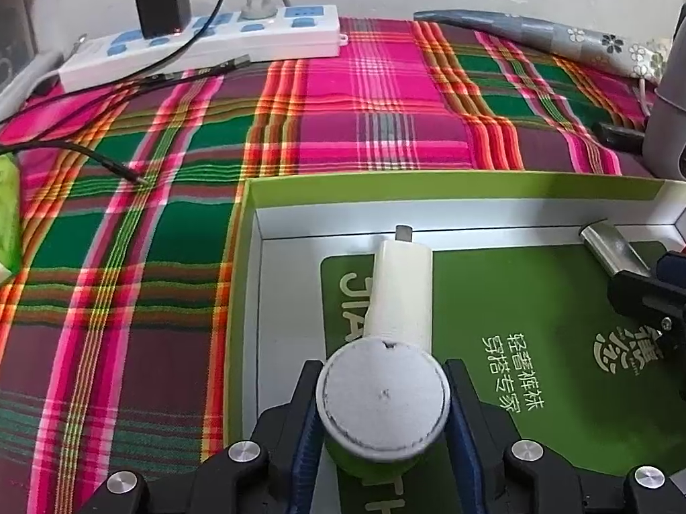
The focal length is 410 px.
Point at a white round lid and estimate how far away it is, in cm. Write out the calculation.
Position in the image: (382, 395)
Opposite edges: (316, 386), (448, 415)
Size in the image = √((448 − 316)² + (415 − 386)²) = 135 px
Physical size ≈ 3.3 cm
Depth = focal length × physical size ÷ size in the image = 410 × 3.3 ÷ 135 = 10.0 cm
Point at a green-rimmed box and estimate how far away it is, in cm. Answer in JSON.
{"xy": [584, 383], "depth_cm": 14.3}
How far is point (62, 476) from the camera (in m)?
0.103
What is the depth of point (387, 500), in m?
0.114
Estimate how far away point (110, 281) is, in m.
0.156
